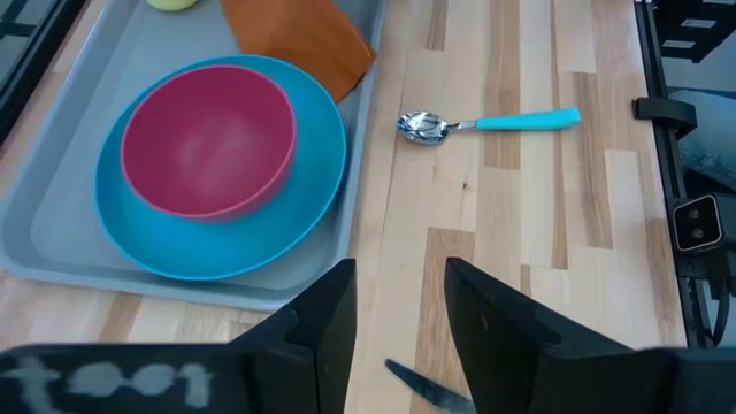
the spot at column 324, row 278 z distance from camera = 9 cm
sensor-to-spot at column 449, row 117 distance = 41 cm
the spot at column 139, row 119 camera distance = 34 cm
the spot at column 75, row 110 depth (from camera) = 43 cm
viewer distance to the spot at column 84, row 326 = 34 cm
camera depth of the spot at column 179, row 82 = 35 cm
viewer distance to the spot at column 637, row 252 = 35 cm
